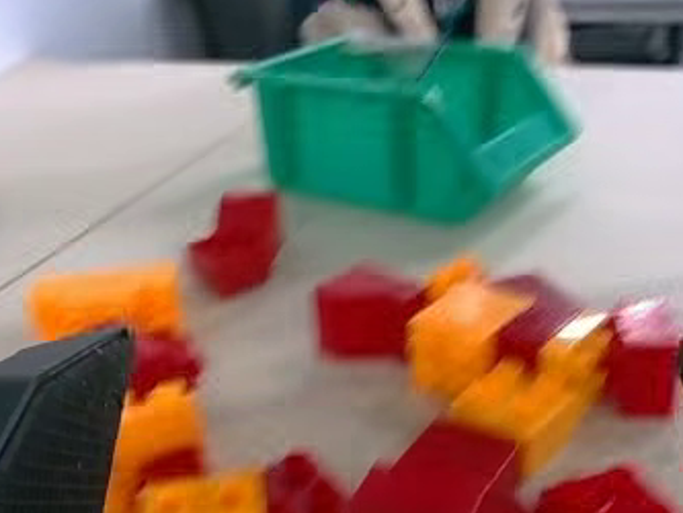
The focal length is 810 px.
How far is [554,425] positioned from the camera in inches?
9.97

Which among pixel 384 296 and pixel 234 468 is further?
pixel 384 296

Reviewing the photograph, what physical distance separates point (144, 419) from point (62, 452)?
15.4 centimetres

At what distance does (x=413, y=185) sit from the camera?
1.445ft

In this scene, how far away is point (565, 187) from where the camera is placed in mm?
477

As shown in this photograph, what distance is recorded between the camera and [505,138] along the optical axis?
445 millimetres

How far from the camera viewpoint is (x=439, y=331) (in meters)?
0.278

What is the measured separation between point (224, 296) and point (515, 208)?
0.579 ft

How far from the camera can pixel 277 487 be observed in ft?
0.743

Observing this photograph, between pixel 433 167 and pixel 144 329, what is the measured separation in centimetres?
18.0

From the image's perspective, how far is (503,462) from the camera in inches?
9.02

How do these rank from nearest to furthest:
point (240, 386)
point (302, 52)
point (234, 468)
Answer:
1. point (234, 468)
2. point (240, 386)
3. point (302, 52)

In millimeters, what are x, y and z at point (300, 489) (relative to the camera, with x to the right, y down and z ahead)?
(-12, 67, 228)

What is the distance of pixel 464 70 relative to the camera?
508mm

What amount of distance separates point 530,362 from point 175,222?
0.259 meters

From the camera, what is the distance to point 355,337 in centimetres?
31.4

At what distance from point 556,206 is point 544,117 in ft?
0.192

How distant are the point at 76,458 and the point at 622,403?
229 mm

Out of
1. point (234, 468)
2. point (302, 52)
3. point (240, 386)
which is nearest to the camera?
point (234, 468)

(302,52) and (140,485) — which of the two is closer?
(140,485)

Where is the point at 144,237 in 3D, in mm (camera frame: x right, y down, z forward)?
(-108, -10, 449)

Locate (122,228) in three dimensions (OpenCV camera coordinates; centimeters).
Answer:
(-12.4, -1.5, 46.4)

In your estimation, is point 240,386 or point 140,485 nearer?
point 140,485
